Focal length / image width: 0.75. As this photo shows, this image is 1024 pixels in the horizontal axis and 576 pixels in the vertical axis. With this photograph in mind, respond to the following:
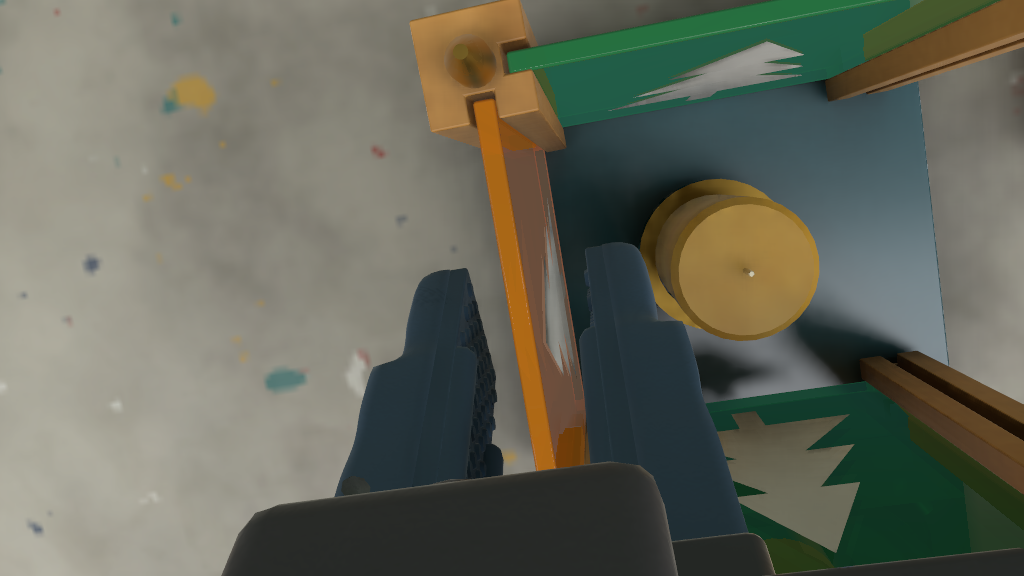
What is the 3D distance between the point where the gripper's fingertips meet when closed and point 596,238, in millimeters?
125

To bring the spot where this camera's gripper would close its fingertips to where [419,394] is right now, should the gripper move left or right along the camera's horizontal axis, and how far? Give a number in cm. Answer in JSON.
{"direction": "left", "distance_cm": 1.9}

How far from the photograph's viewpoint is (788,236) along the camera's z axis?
209mm

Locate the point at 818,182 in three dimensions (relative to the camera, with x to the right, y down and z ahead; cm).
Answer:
(10.6, -3.6, 26.8)

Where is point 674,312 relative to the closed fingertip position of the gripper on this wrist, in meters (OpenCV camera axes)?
(0.051, 0.003, 0.112)

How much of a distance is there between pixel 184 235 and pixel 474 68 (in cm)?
23.6

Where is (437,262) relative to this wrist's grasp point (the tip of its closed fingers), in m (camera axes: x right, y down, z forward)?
(-0.035, -0.016, 0.156)

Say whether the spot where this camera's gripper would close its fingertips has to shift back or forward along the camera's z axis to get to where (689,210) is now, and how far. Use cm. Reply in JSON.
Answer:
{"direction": "forward", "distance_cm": 7.7}

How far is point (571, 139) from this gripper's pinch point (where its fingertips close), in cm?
13.1

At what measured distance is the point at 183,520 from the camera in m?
0.341

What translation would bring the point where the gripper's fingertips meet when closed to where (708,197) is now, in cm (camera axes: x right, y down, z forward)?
(5.7, -3.4, 8.8)

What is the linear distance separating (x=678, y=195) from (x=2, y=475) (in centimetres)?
31.8

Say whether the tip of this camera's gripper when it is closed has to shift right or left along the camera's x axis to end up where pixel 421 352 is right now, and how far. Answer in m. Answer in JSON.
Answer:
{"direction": "left", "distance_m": 0.020}

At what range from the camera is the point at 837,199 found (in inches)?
10.54

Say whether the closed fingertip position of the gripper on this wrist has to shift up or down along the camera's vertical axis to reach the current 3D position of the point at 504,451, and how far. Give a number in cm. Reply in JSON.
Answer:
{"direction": "down", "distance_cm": 6.2}

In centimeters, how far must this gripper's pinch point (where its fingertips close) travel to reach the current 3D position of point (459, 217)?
15.8

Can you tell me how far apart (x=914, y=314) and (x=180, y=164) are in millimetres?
288

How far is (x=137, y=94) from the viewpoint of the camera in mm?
318

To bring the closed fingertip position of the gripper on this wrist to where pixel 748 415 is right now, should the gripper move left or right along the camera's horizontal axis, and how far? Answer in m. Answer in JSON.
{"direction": "right", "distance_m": 0.074}

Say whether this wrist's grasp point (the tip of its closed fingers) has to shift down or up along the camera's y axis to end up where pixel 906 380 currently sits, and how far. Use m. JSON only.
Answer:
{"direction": "down", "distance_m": 0.023}
